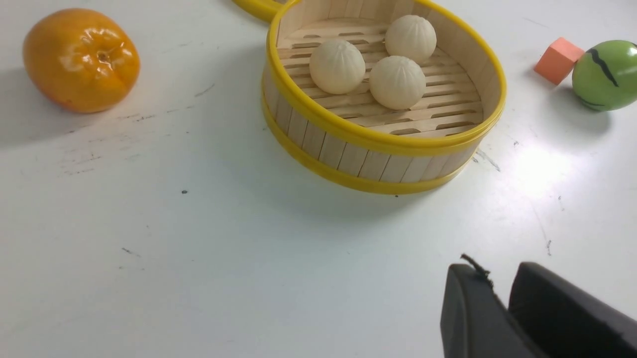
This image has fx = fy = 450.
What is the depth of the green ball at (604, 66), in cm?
49.0
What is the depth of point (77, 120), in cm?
37.5
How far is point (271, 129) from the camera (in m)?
0.410
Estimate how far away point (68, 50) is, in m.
0.328
